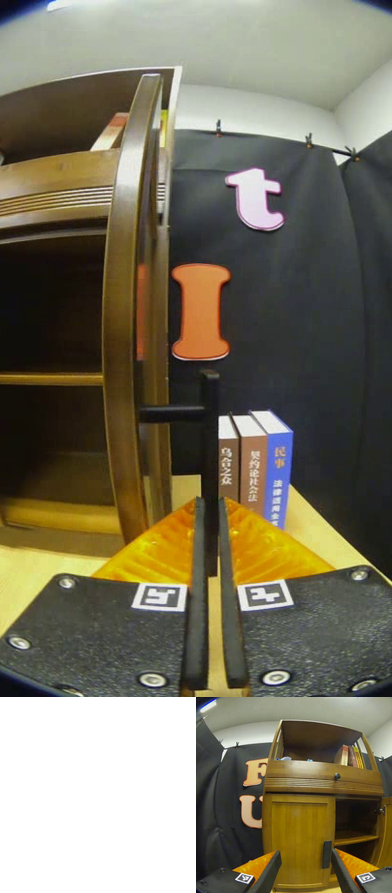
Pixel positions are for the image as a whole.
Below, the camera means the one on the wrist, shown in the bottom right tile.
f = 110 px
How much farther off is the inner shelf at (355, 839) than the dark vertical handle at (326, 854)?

Roughly 6.3 cm.

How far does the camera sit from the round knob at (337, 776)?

Roughly 40.4 cm.

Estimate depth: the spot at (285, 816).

Roughly 38.7 cm.

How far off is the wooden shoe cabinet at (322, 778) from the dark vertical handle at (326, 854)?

Roughly 35.4 cm.

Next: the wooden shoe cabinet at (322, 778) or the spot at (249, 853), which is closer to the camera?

The wooden shoe cabinet at (322, 778).

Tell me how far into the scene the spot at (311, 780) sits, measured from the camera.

Roughly 41.4 cm.

